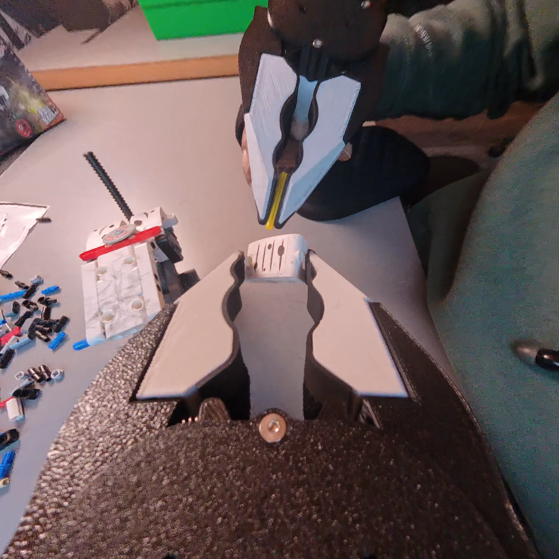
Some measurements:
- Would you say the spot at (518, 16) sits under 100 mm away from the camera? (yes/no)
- no
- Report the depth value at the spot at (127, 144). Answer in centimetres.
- roughly 38.2 cm
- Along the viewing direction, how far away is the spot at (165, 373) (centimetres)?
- roughly 6.8 cm
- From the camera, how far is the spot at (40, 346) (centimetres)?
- roughly 21.5 cm
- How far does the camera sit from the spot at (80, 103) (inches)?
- roughly 18.7 in
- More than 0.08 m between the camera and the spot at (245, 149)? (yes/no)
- yes
